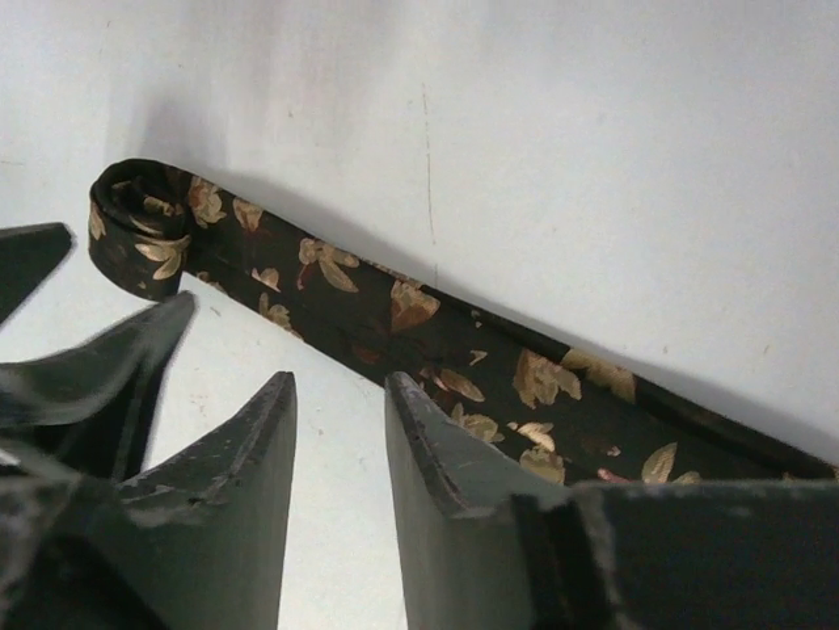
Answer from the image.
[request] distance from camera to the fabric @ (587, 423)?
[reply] 8.3 inches
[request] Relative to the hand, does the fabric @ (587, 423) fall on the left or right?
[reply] right
